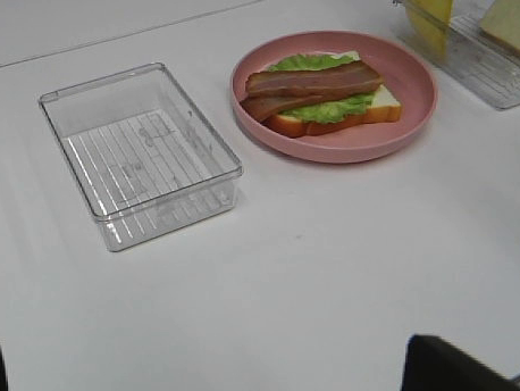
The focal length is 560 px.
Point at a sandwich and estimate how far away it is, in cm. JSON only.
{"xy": [310, 94], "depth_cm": 56.0}
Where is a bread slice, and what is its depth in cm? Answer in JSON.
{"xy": [385, 109], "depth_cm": 56.2}
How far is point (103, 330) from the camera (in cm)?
42.7
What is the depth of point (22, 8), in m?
0.779
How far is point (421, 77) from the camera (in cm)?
58.6
